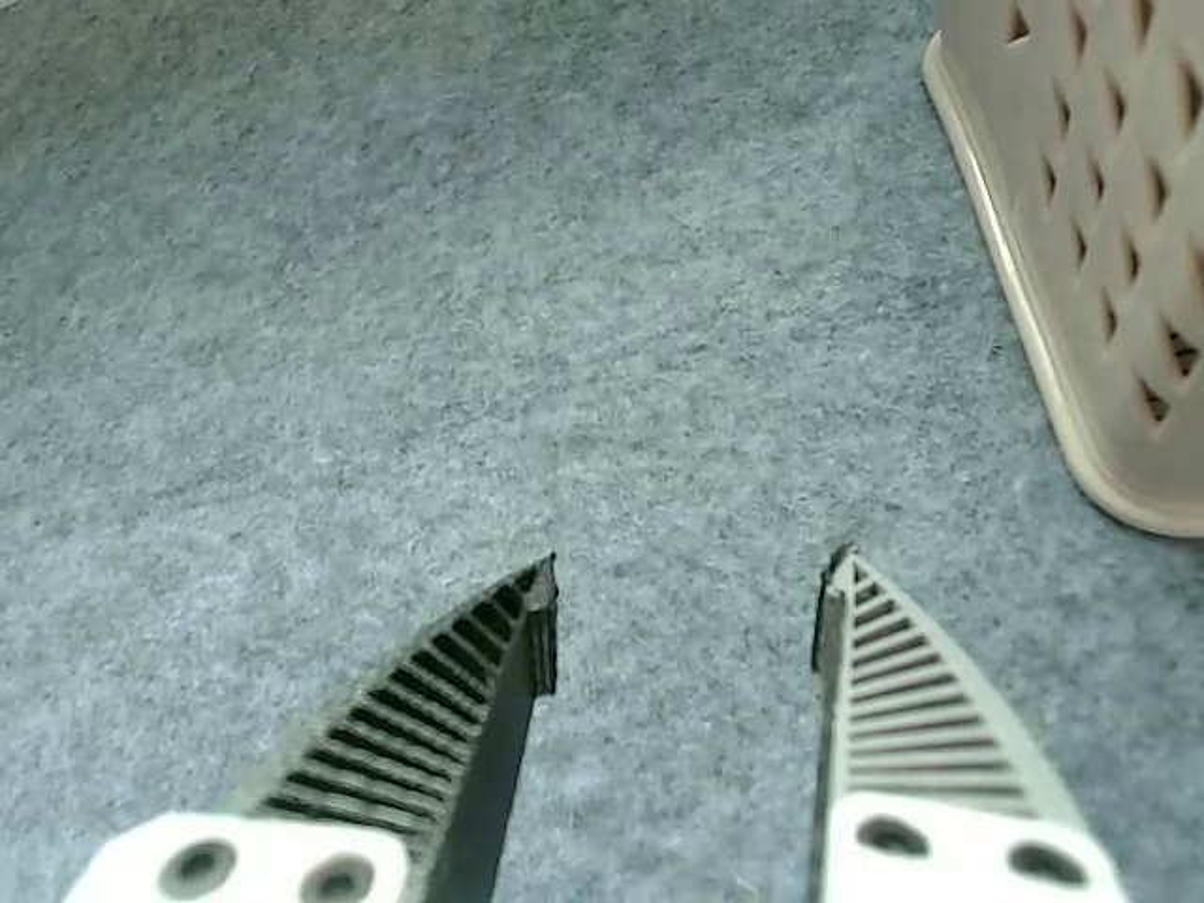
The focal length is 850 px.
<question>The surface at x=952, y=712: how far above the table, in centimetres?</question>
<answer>7.4</answer>
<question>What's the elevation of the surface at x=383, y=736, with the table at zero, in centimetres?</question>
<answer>8.5</answer>
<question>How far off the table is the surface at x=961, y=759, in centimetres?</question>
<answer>7.8</answer>
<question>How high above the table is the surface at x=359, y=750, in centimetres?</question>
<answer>8.7</answer>
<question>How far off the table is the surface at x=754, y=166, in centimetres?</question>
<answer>0.0</answer>
